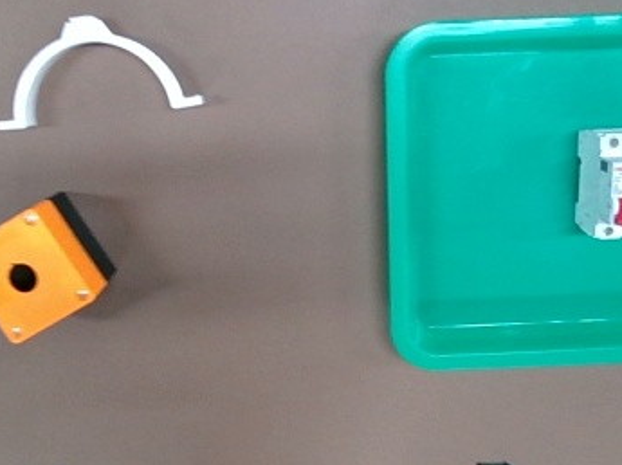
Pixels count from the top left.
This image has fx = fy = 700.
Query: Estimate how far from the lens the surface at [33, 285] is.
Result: Approx. 50.0 cm.
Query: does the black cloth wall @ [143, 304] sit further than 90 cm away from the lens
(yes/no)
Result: Not in the image.
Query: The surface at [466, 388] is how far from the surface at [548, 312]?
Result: Approx. 9.2 cm.
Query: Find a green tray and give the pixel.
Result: [493, 249]
